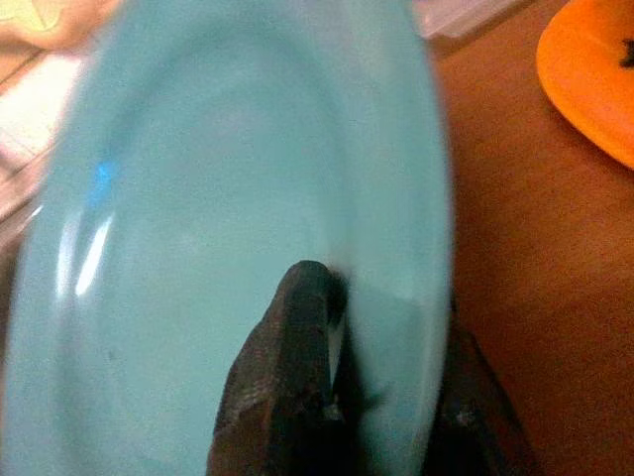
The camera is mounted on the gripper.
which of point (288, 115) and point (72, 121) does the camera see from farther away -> point (72, 121)
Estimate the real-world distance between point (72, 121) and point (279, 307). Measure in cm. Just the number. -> 17.5
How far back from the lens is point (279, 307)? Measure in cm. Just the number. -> 7.6
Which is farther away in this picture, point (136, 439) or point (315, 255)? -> point (136, 439)
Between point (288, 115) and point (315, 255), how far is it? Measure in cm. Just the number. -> 4.3
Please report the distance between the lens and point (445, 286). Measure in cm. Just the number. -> 6.2
